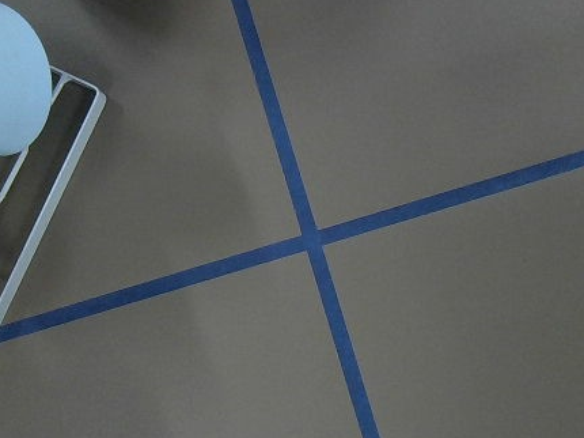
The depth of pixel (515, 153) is 15.6in.
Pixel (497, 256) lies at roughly 15.3in from the camera.
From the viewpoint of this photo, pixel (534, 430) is 14.7in away.
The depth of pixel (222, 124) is 16.1in.
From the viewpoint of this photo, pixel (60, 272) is 15.8in away.
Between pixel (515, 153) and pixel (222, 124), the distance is 7.3in.
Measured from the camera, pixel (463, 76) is 15.9in away.
